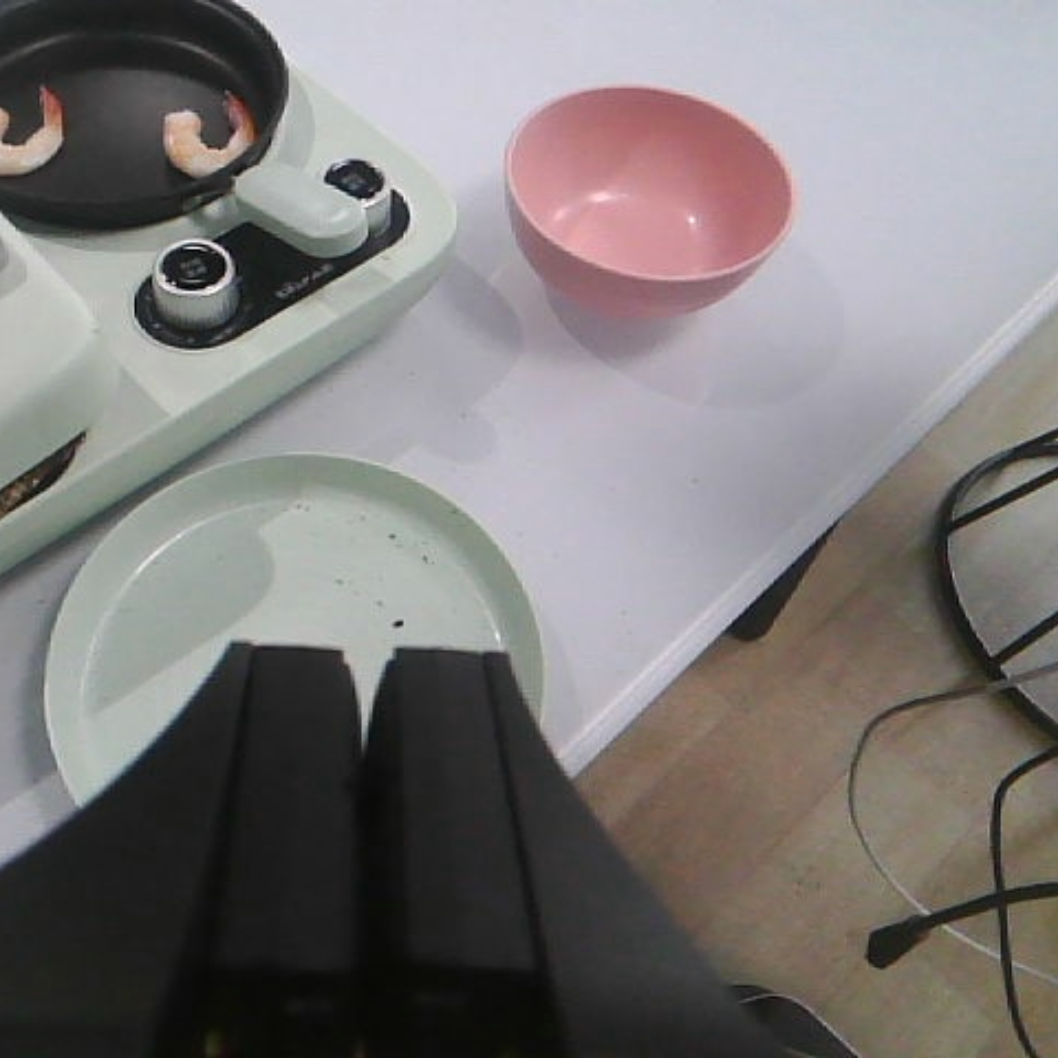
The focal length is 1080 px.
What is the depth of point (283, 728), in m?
0.099
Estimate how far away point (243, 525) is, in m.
0.452
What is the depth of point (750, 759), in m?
1.259
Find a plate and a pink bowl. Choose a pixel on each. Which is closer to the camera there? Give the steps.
Plate: pixel (336, 552), depth ~ 44.9 cm
Pink bowl: pixel (649, 199), depth ~ 56.4 cm
Comparison: 44.9 < 56.4
Answer: plate
